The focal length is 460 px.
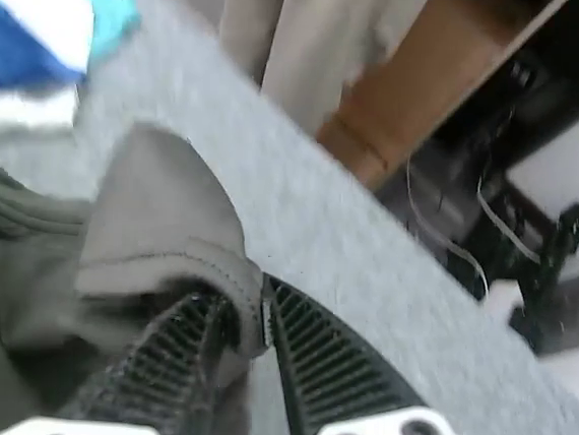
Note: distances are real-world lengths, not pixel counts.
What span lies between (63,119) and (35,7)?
0.409 feet

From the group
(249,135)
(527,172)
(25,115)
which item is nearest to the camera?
(25,115)

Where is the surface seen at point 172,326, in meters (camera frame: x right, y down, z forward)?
(-0.027, 0.025, 0.106)

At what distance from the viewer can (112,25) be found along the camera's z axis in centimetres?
43.1

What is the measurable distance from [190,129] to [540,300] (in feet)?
3.217

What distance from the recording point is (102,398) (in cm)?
8.5

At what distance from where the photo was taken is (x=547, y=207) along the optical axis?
1251 mm

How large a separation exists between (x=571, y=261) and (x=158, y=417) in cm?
126.9

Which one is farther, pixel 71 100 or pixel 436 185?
pixel 436 185

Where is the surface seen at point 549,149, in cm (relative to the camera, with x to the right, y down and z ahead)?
(63.8, -16.6, 115.6)

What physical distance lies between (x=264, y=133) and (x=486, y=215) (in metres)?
1.076

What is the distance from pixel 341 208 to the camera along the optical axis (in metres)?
0.438

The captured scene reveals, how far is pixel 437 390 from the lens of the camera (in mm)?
379

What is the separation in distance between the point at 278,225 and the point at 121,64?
0.212 meters

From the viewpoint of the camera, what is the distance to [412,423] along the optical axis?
79 mm

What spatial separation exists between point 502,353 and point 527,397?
0.132 ft

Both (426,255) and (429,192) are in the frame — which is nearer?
(426,255)

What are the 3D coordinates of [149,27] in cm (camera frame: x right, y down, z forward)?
(-14.1, -19.1, 46.5)

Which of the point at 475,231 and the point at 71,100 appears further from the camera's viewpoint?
the point at 475,231

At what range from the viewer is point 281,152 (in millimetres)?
447

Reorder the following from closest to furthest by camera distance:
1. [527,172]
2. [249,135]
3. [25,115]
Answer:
1. [25,115]
2. [249,135]
3. [527,172]

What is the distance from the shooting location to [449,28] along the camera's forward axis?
73.9 centimetres

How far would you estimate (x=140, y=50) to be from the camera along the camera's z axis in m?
0.447
